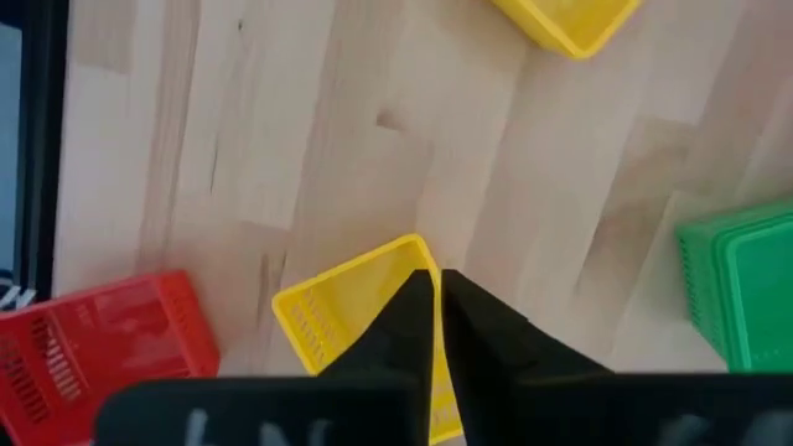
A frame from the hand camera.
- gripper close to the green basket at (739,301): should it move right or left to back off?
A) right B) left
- B
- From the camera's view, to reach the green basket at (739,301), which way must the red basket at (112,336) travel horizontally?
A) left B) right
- B
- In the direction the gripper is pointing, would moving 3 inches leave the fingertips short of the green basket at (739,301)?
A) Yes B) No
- A
